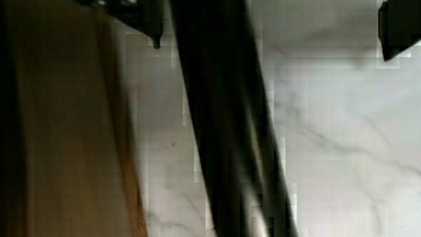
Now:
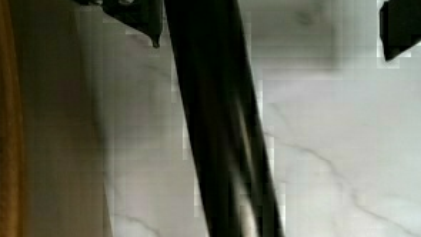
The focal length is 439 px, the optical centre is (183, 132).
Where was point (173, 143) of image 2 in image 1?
hidden
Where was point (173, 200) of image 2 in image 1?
hidden
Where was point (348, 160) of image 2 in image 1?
out of view
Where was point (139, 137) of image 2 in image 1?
hidden
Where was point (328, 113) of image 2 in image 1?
out of view
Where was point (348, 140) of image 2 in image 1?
out of view
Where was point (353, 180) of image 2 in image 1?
out of view
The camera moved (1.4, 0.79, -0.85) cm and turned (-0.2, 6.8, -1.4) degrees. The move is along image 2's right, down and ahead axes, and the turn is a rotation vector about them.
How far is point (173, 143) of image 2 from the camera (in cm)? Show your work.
In image 1: hidden, so can't triangulate
Estimated depth ≈ 20.8 cm
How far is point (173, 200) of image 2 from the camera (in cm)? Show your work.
In image 1: hidden, so can't triangulate
Estimated depth ≈ 20.6 cm
